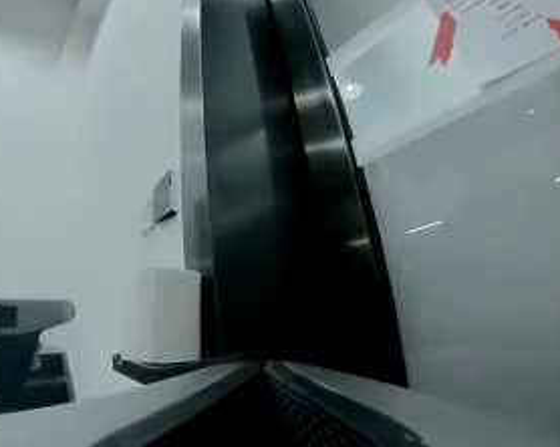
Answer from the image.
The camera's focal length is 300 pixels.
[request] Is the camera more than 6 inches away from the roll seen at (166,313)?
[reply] yes
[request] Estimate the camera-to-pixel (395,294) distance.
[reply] I'd estimate 16.7 inches.
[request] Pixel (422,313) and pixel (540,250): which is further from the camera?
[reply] Pixel (422,313) is the more distant one.
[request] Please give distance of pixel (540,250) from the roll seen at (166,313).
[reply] It's about 16.8 inches.
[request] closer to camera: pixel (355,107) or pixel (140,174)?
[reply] Pixel (355,107) is closer.
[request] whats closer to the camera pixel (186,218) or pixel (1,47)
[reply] Pixel (186,218).
